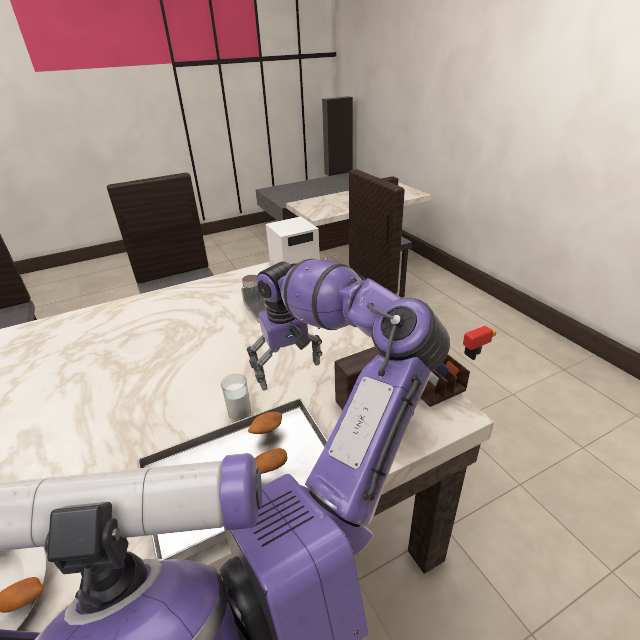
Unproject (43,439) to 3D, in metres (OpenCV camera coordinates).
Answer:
(-0.780, 0.337, 1.204)

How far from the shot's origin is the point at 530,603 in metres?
1.50

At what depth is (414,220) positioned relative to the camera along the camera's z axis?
12.766 ft

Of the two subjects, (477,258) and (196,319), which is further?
(477,258)

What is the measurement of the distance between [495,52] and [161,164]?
291.3 centimetres

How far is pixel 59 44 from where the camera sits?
327.2 cm

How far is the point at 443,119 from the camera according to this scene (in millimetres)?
3234

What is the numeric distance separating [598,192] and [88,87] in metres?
3.80

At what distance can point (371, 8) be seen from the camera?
359.9cm

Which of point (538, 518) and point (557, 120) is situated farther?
point (557, 120)

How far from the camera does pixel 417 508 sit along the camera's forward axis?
1484 millimetres

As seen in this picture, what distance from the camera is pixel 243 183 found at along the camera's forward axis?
4443 millimetres

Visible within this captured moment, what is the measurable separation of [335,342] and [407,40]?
2.96m

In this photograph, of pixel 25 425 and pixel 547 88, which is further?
pixel 547 88

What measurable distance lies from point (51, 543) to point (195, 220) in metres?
2.31

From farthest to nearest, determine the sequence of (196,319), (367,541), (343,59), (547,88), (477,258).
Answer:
(343,59)
(477,258)
(547,88)
(196,319)
(367,541)

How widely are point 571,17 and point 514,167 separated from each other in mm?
814

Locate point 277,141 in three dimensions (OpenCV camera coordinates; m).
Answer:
(-0.438, -1.839, 4.397)

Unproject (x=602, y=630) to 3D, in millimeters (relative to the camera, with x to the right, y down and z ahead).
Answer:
(942, 1035, 1422)

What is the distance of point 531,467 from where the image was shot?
1.96 m

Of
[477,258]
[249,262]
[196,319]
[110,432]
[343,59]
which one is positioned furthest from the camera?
[343,59]

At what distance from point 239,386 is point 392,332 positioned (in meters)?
0.72

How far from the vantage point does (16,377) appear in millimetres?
1438
